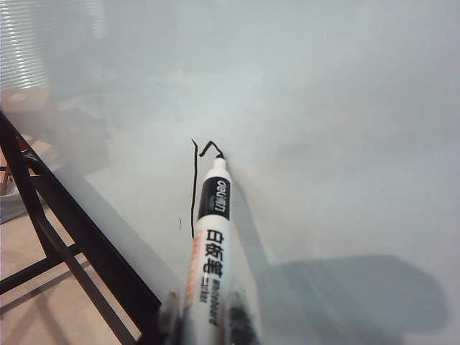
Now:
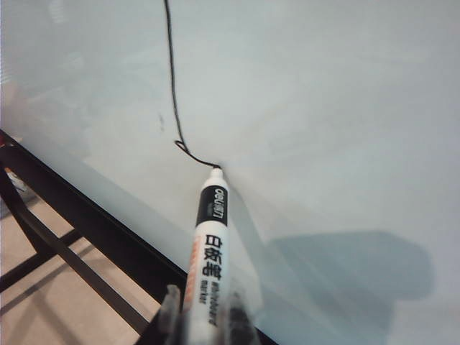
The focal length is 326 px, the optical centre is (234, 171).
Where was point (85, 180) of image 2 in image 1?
[108, 225]
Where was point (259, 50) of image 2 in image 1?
[250, 217]
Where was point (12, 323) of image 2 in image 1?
[13, 321]
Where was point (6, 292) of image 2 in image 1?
[12, 290]
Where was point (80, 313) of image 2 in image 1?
[78, 322]
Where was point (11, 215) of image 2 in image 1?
[27, 216]
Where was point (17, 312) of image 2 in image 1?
[19, 311]
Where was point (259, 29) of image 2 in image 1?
[251, 207]
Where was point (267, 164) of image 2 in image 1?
[249, 282]
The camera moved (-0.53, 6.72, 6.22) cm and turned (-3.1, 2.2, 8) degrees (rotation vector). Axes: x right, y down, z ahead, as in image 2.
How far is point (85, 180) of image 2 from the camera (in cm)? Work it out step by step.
In image 1: (108, 225)
Lens distortion: small
Without the rotation = (108, 225) rotated by (3.1, -2.2, -8) degrees = (102, 226)
Parallax in y = 226 − 180 = 46 px
Pixels from centre = 226 − 171 = 55 px
Depth = (focal length × move down − pixels from centre × move ahead) ÷ parallax = (326 × 6.72 − 55 × 6.22) ÷ 46 = (2190.72 − 342.1) ÷ 46 = 1848.62 ÷ 46 = 40.2 cm
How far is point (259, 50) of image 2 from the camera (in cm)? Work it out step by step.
In image 1: (250, 217)
Lens distortion: small
Without the rotation = (250, 217) rotated by (3.1, -2.2, -8) degrees = (242, 197)
Parallax in y = 197 − 50 = 147 px
Pixels from centre = 197 − 171 = 26 px
Depth = (focal length × move down − pixels from centre × move ahead) ÷ parallax = (326 × 6.72 − 26 × 6.22) ÷ 147 = (2190.72 − 161.72) ÷ 147 = 2029 ÷ 147 = 13.8 cm
